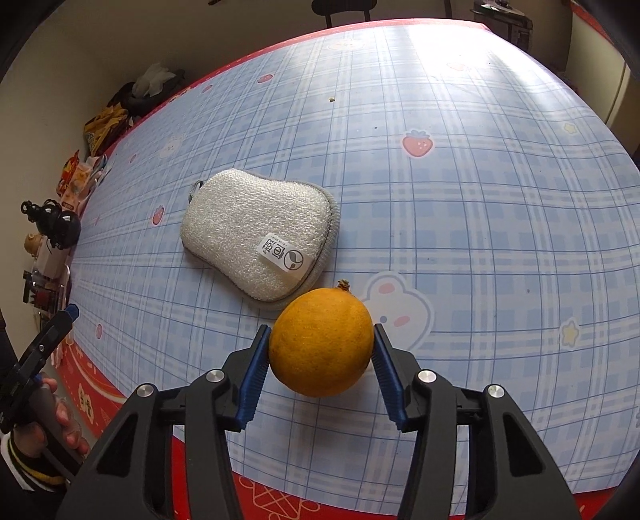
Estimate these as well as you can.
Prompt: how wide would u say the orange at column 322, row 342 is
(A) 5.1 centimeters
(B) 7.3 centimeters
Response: A

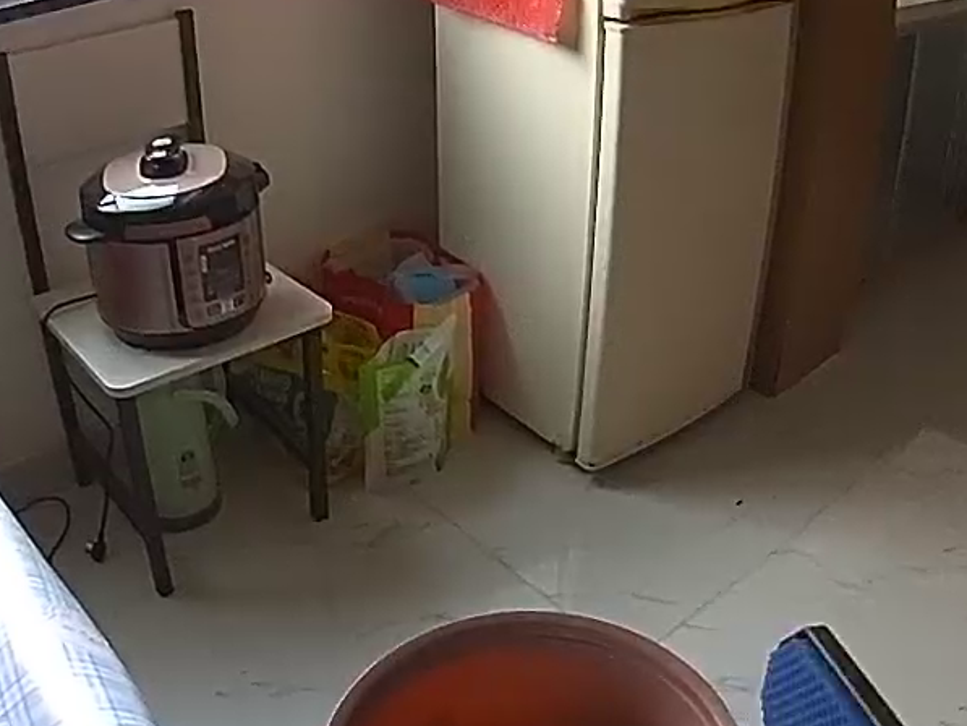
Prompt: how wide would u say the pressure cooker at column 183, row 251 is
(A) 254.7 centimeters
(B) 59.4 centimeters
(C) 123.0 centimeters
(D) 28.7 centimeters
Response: D

